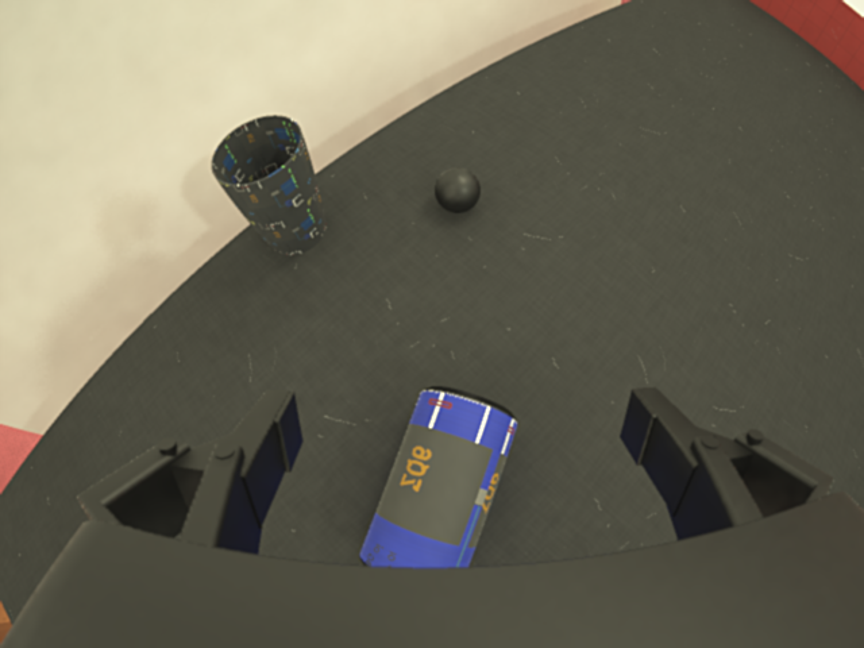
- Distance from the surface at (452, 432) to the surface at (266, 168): 262 mm
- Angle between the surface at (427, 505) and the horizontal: 7°
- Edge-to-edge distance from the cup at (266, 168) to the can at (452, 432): 162 mm
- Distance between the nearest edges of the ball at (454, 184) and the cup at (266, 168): 96 mm
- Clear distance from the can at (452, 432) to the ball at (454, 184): 156 mm
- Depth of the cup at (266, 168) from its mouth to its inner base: 105 mm
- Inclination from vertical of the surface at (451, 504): 75°
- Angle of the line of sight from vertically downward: 21°
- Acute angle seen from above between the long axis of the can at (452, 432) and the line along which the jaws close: 70°
